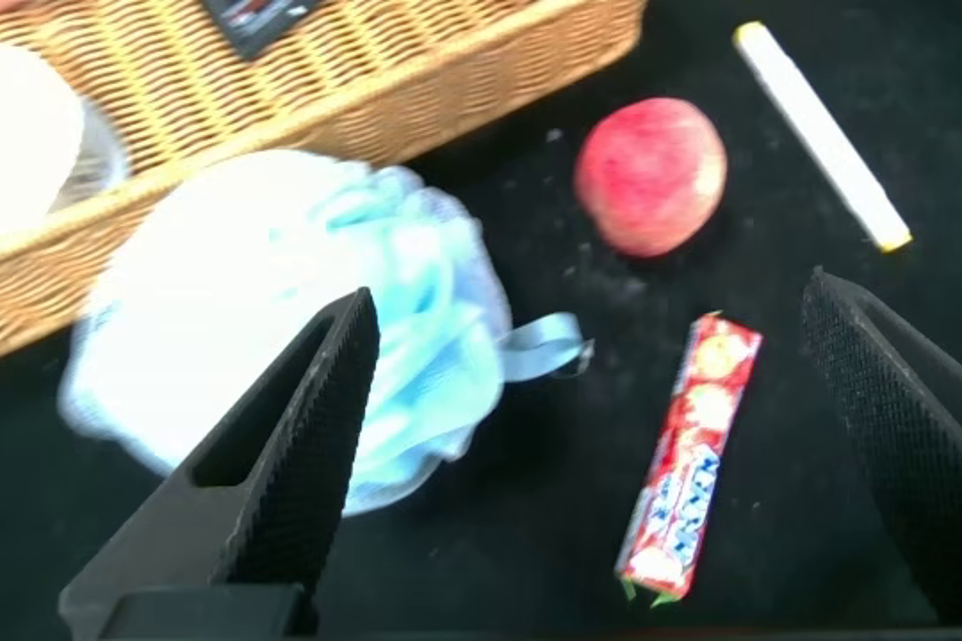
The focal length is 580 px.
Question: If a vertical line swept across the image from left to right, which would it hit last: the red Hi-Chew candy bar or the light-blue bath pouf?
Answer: the red Hi-Chew candy bar

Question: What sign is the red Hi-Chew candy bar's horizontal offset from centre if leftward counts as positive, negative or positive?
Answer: negative

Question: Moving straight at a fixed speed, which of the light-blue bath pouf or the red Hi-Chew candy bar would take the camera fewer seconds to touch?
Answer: the light-blue bath pouf

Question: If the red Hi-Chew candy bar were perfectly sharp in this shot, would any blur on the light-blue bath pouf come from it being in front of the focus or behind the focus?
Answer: in front of the focus

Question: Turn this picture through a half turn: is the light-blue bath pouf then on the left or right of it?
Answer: right

